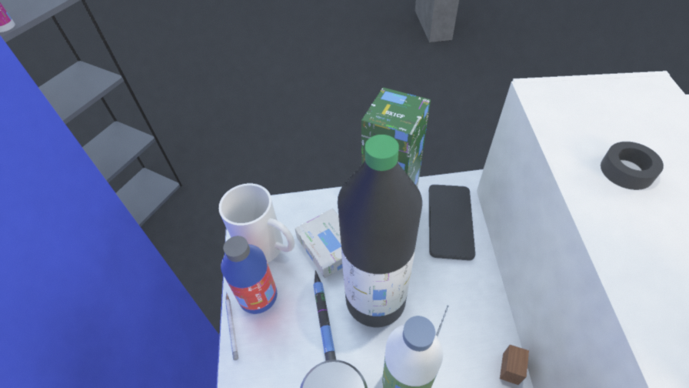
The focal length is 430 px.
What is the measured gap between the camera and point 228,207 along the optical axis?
62.9 cm

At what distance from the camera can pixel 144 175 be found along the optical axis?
197.0 cm

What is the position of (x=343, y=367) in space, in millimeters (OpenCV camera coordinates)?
(-1, 215, 529)

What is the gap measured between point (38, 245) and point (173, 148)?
167.5 centimetres

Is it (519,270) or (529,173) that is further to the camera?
(519,270)

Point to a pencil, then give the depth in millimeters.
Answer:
(231,328), 595 millimeters

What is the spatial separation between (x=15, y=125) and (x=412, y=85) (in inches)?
80.50

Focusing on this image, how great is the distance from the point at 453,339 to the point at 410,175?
0.234 m

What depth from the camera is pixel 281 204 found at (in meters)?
0.737

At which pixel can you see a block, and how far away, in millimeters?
(514, 364), 523 millimeters

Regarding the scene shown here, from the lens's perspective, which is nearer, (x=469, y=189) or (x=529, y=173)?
(x=529, y=173)

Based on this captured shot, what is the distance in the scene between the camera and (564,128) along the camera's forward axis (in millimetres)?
502

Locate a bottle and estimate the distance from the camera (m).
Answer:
(412,355), 0.412 m

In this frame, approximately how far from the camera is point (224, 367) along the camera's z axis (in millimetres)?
569

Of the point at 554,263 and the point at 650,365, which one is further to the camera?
the point at 554,263

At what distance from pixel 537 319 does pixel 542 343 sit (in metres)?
0.027

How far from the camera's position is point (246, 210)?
2.185ft

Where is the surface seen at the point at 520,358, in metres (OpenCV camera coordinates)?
(0.218, 0.203, 0.528)

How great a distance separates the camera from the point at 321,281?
633 mm

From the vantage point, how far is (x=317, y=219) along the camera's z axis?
26.70 inches
